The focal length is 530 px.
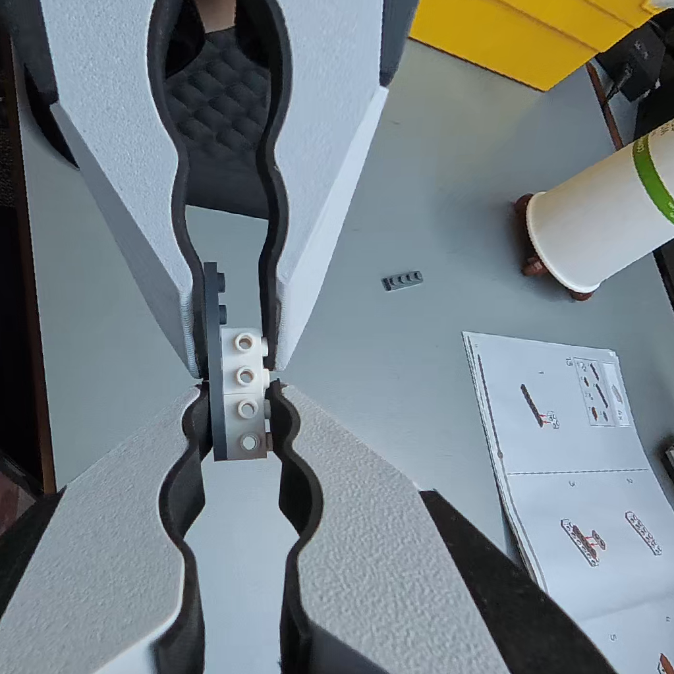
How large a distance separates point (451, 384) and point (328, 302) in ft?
0.33

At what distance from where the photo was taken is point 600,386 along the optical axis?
0.46m

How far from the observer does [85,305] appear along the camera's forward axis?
0.755ft

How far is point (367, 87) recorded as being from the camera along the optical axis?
0.395 ft

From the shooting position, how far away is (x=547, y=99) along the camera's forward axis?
59.7 centimetres

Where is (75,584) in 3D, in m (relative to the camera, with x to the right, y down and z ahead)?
(-0.038, 0.036, 0.067)

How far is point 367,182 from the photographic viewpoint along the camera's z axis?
1.263 ft

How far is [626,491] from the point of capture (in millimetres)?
415

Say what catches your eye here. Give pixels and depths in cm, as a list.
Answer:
- grey table (405, 186): 40.9 cm
- dark plate (215, 295): 12.8 cm
- paper cup (638, 206): 40.6 cm
- white brick (246, 394): 12.5 cm

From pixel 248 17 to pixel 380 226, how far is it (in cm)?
25.0

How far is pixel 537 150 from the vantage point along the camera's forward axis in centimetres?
54.6

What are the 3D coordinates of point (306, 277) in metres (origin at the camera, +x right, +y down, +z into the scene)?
(-0.008, -0.012, 0.128)

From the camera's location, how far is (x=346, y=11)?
0.384 ft

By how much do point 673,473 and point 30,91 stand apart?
20.62 inches
